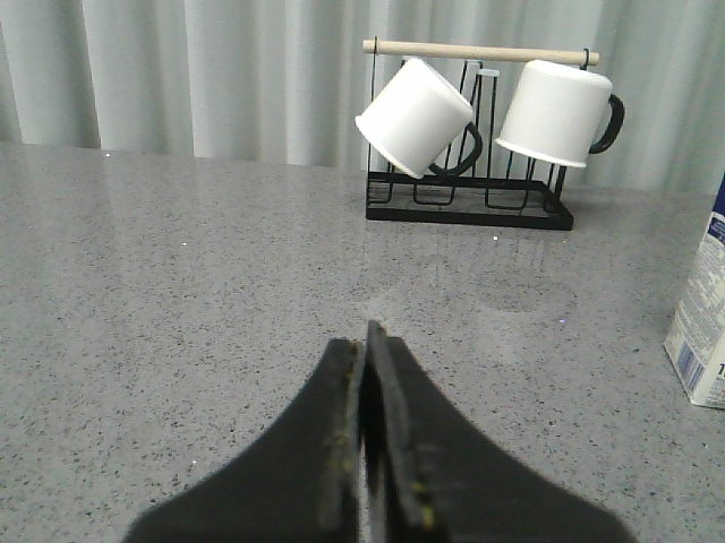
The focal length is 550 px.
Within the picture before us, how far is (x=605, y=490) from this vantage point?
295 millimetres

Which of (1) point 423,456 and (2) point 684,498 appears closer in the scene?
(1) point 423,456

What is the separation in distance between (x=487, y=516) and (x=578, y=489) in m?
0.275

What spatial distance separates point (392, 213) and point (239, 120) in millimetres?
294

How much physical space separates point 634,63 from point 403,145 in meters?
0.383

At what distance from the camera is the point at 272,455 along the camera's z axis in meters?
0.071

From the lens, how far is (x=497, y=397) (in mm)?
356

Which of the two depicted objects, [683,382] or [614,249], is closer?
[683,382]

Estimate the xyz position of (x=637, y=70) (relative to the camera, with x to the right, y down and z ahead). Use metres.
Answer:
(0.353, -0.227, 0.724)

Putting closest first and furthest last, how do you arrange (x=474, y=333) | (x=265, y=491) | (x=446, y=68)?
(x=265, y=491)
(x=474, y=333)
(x=446, y=68)

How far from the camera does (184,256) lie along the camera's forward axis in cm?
51.3

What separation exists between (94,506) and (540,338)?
308 millimetres

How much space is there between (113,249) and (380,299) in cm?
25.4

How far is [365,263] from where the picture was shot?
1.706ft

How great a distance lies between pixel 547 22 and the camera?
701mm

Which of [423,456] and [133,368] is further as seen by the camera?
[133,368]

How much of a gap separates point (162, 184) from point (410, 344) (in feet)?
1.376

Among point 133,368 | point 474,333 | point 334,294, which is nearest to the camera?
point 133,368

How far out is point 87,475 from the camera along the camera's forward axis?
0.285 m

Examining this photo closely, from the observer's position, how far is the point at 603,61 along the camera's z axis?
71.0 centimetres

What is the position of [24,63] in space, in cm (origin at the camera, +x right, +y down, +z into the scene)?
(-45.3, -24.4, 74.8)

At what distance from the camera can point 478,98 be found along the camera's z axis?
2.106 ft

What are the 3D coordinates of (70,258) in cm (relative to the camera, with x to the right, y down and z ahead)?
(-26.0, 1.1, 49.7)
